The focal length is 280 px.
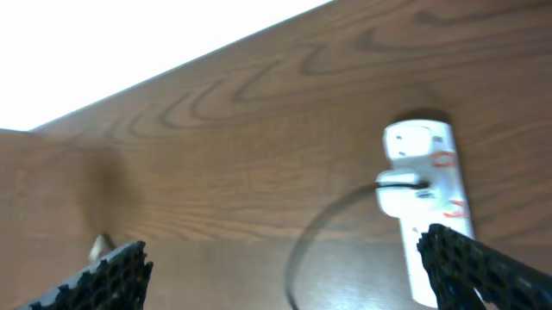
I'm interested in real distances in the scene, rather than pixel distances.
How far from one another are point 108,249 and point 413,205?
2.151 feet

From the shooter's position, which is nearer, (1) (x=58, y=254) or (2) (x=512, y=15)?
(2) (x=512, y=15)

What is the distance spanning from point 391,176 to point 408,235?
0.245ft

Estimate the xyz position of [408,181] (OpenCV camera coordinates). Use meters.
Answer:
(0.142, 0.029, 0.294)

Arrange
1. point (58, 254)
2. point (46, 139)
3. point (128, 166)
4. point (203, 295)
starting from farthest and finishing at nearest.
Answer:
1. point (46, 139)
2. point (58, 254)
3. point (128, 166)
4. point (203, 295)

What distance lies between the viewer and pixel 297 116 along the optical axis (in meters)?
0.432

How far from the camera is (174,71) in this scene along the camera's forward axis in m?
0.585

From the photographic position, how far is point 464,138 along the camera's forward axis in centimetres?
32.0

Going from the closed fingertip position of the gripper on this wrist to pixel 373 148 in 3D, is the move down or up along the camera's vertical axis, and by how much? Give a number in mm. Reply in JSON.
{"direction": "up", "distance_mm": 42}

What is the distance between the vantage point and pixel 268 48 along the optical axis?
46.9 cm

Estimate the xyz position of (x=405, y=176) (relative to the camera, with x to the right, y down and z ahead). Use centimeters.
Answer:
(14.0, 2.5, 29.5)

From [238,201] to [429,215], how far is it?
28.5 cm

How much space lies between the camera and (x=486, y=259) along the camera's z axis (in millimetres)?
64

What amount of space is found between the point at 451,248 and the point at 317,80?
1.213 ft

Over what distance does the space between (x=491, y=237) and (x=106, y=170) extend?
752 millimetres

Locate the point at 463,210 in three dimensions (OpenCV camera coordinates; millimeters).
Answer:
(206, 62, 300)

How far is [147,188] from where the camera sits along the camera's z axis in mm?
597

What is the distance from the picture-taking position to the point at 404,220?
321 millimetres

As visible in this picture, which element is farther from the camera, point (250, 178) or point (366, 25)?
point (250, 178)

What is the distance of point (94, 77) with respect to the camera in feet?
1.985

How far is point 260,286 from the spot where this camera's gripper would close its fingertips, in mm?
387

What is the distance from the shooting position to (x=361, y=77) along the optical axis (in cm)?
38.6

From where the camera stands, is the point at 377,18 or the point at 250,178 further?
the point at 250,178

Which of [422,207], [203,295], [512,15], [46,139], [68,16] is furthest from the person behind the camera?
[46,139]

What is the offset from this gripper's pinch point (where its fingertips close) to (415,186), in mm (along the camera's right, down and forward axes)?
(148, -1, 195)

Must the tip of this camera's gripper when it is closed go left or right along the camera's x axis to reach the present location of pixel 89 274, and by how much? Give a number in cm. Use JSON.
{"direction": "left", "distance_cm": 4.8}

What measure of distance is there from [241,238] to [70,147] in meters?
0.633
